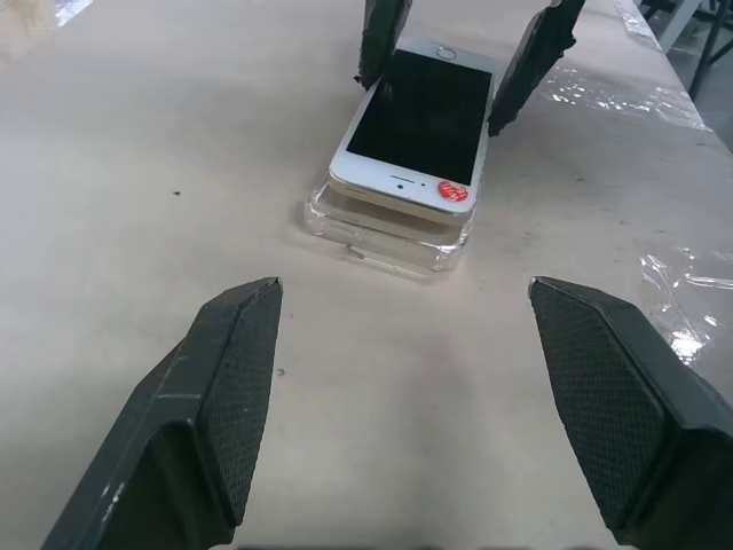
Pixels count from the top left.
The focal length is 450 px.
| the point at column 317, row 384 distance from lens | 0.116m. |
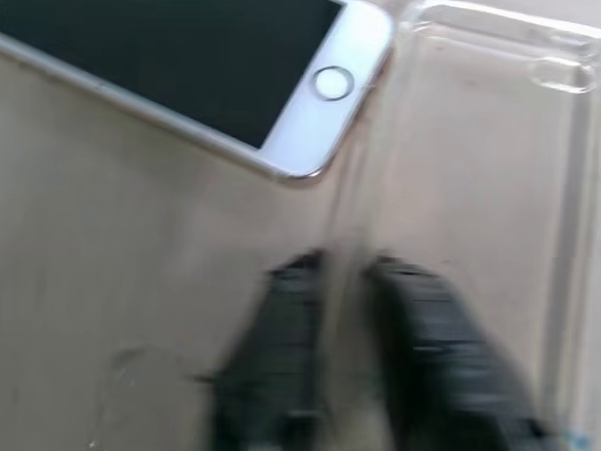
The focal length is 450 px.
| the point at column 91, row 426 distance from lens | 0.092m. |
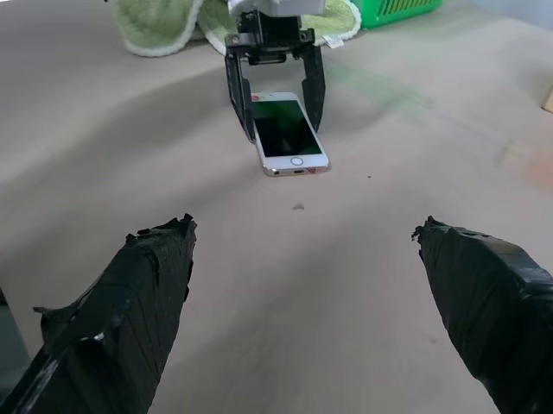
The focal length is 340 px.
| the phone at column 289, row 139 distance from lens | 0.289m. |
